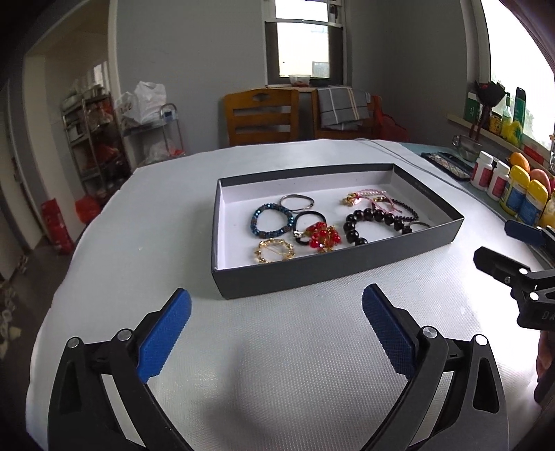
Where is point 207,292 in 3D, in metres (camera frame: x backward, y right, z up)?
(-0.187, -0.066, -0.060)

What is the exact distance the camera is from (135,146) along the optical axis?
3.432 feet

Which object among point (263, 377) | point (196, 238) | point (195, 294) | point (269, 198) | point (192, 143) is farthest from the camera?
point (192, 143)

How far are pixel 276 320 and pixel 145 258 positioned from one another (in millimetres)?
176

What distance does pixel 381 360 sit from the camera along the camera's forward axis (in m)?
0.127

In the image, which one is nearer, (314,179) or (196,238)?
(196,238)

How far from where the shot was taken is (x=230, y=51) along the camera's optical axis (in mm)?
863

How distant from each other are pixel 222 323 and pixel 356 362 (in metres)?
0.111

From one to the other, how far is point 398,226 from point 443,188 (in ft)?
0.773

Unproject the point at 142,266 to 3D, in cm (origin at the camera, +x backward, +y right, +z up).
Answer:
(-21.3, -16.0, -4.4)

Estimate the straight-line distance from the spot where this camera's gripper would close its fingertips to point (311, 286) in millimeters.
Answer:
69

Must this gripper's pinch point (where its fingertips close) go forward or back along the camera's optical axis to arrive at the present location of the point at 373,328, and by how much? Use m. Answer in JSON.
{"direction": "back", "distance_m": 0.039}

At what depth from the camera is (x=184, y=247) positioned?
23.7cm

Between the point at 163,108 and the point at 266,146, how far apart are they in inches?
29.54

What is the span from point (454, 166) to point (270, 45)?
1196 mm

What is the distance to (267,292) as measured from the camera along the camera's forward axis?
18.4 centimetres

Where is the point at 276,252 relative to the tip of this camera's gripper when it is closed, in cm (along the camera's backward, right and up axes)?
(-8.9, -0.1, 1.1)

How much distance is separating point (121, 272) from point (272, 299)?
0.607 feet

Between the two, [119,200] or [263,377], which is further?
[119,200]

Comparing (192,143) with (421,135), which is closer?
(421,135)

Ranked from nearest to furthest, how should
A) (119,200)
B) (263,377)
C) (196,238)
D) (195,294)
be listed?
(263,377) < (195,294) < (196,238) < (119,200)

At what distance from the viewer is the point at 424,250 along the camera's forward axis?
0.206 m

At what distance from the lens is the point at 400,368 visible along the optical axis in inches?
2.37

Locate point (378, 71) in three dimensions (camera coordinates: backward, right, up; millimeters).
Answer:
(-959, 633, 992)

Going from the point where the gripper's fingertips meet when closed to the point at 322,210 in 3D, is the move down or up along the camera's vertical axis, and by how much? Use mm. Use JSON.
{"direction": "up", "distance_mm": 61}

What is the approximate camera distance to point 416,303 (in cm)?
16.1

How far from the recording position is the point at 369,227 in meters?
0.247
